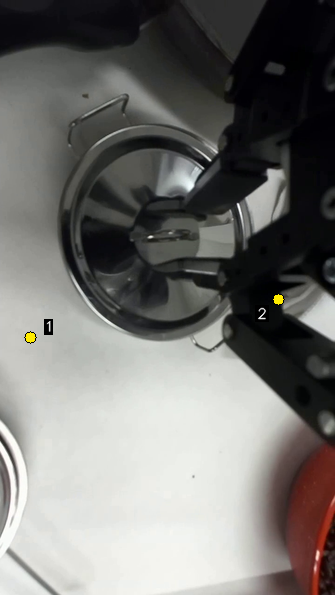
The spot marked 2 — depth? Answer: 12.1 cm
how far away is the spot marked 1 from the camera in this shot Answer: 17.7 cm
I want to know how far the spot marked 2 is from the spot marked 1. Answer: 12.5 cm
